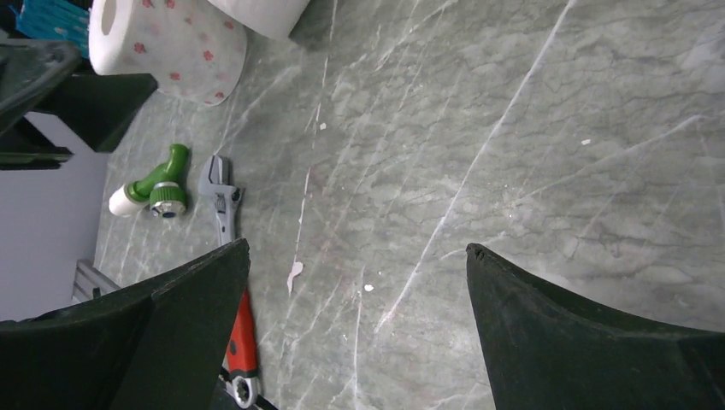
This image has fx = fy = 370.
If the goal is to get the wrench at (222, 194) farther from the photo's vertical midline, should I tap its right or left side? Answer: right
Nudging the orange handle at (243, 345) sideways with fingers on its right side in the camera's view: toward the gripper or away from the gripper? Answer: away from the gripper
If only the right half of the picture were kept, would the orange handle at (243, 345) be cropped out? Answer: yes
